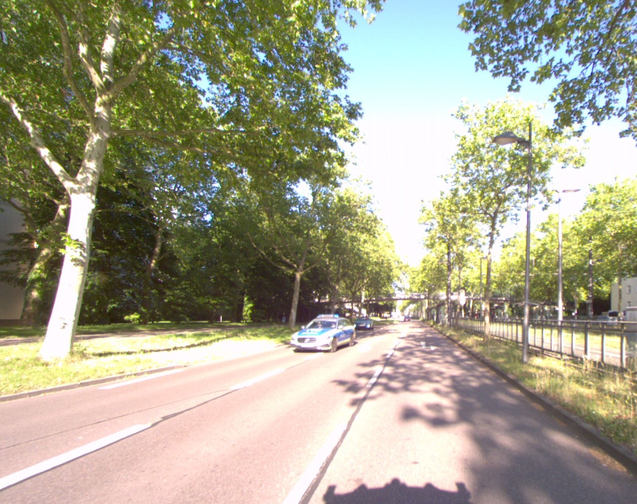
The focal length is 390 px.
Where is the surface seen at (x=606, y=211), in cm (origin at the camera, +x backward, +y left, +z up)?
(-2428, -2028, 313)

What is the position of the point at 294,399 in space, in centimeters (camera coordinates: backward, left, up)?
(-790, 44, -303)

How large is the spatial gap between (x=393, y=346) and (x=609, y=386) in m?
14.0

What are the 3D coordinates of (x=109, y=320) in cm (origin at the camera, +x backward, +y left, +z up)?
(-2810, 1288, -464)

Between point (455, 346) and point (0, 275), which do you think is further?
point (0, 275)

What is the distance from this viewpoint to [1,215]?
112ft

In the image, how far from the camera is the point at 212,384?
1021 centimetres

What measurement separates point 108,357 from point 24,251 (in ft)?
70.7

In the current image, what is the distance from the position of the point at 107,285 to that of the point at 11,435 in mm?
23020

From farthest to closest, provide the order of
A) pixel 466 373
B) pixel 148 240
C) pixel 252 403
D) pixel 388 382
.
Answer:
pixel 148 240
pixel 466 373
pixel 388 382
pixel 252 403

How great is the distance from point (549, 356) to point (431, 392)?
433 cm

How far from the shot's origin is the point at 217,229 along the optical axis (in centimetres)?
4473

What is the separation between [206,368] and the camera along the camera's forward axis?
13.4 m

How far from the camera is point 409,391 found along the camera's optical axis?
7.86 m

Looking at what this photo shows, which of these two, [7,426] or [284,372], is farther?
[284,372]

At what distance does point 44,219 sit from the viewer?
28363 millimetres

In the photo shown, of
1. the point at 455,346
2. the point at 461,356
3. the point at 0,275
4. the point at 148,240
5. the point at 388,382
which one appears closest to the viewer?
the point at 388,382

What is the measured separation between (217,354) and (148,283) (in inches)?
589

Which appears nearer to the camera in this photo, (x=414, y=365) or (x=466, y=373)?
(x=466, y=373)

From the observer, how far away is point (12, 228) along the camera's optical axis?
34.9 metres

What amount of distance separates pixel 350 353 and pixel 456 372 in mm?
7330

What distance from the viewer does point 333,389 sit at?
8816mm

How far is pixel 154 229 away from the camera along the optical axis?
32664mm
